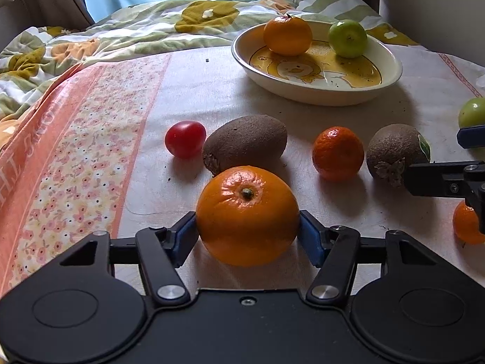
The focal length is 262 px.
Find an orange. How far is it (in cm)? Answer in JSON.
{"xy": [248, 215], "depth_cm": 11.9}
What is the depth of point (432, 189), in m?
0.116
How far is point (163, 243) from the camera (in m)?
0.102
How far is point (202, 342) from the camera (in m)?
0.045
